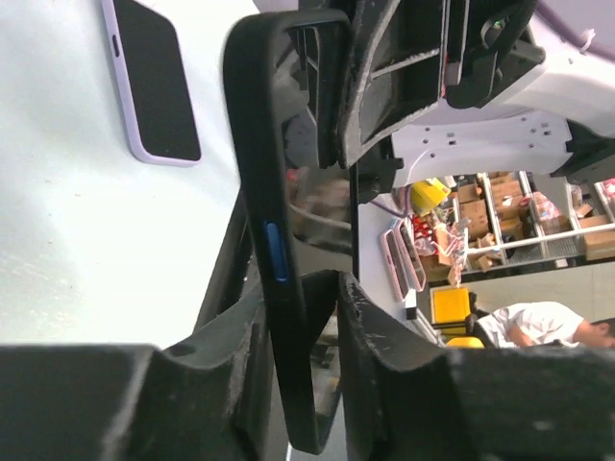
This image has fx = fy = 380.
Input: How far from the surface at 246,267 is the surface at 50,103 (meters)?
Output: 0.225
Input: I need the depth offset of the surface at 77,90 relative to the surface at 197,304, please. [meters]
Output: -0.056
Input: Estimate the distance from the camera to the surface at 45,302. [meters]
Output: 0.229
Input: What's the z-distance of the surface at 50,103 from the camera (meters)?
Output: 0.259
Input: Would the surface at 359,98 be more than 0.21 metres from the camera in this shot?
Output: no
